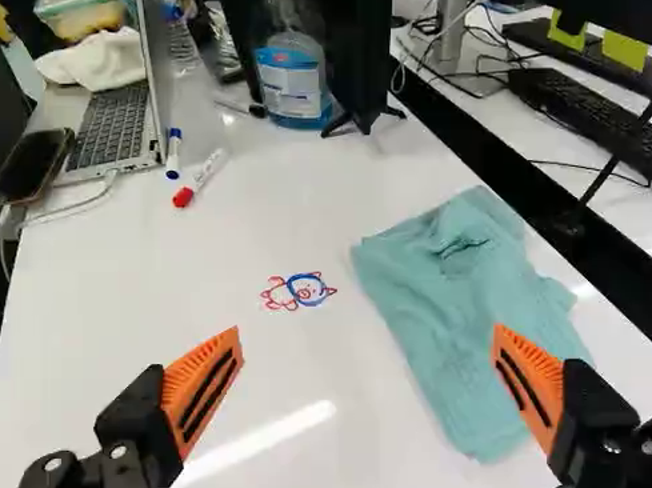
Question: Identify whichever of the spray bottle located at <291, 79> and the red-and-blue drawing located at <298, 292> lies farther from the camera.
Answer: The spray bottle

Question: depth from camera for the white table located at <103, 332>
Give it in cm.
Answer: Roughly 32.2 centimetres

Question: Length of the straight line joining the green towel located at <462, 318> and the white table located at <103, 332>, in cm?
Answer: Roughly 36.2 centimetres

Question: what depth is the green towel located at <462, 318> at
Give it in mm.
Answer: Roughly 309 millimetres

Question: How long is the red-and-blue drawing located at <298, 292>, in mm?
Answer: Roughly 81 millimetres

